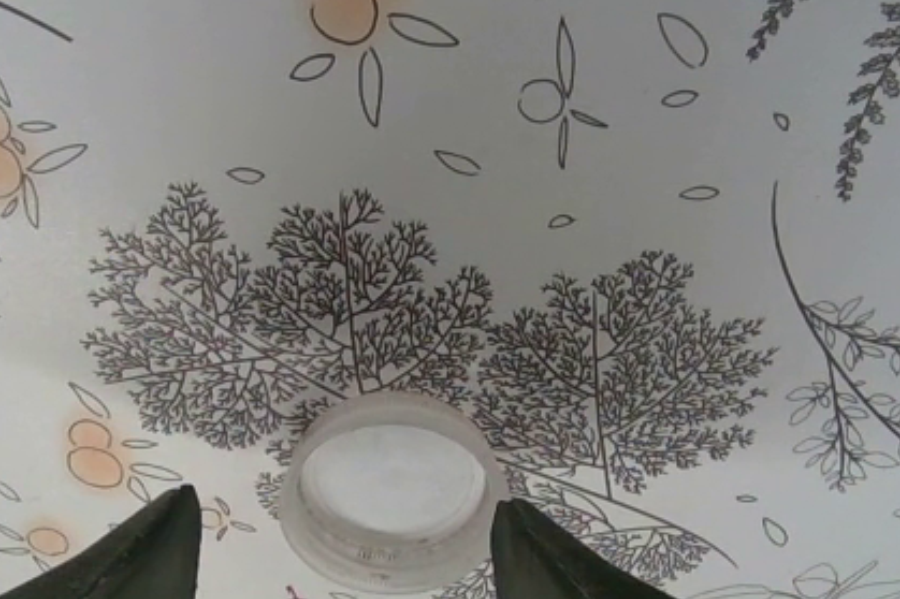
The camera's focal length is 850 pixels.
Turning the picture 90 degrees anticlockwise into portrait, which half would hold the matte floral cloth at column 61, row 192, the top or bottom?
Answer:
bottom
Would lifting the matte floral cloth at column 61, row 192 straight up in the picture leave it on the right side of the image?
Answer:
no
